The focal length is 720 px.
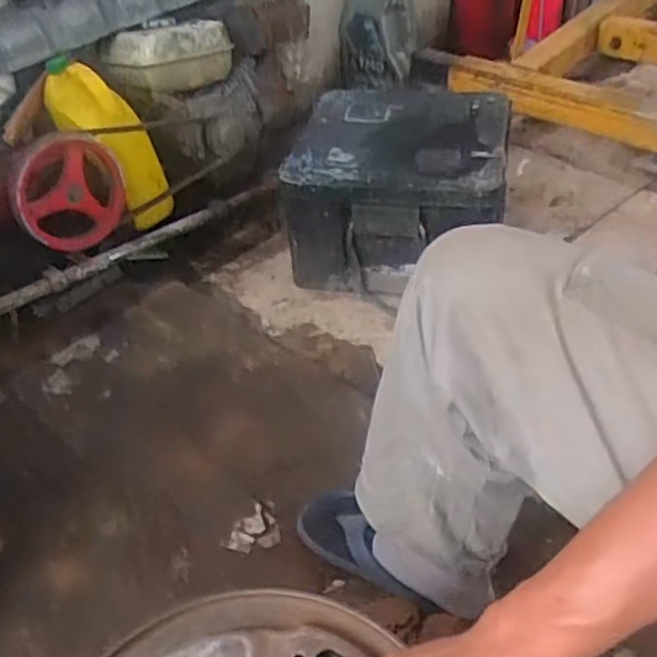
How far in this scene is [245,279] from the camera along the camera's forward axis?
1384 mm

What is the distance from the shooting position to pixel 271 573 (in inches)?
35.14

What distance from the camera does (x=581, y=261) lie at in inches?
18.38

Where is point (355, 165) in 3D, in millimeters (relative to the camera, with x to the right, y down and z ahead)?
(46, -277, 1222)

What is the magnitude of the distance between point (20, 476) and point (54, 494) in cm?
5.9

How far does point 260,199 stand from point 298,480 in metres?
0.691

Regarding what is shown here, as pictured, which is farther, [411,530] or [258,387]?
[258,387]

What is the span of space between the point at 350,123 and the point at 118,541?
2.797 feet

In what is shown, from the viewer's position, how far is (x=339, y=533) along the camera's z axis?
2.850 feet

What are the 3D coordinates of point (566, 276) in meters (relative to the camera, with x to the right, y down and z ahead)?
(0.151, -0.033, 0.457)

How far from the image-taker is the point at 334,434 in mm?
1063

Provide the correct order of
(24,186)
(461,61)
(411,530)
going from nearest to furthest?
(411,530) < (24,186) < (461,61)

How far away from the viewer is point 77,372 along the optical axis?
1.182 meters

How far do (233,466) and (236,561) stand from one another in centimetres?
16.0

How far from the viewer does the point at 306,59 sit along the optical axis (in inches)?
67.93

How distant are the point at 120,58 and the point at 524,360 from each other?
3.462 ft

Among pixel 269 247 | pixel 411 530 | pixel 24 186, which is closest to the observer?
pixel 411 530

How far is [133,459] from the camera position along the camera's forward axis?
1046 mm

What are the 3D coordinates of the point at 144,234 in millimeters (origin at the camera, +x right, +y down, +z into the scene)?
(-332, -169, 1291)

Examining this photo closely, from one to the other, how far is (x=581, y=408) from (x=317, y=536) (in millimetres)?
502

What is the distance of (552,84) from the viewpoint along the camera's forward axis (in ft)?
5.087

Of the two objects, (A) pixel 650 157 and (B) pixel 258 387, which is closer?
(B) pixel 258 387
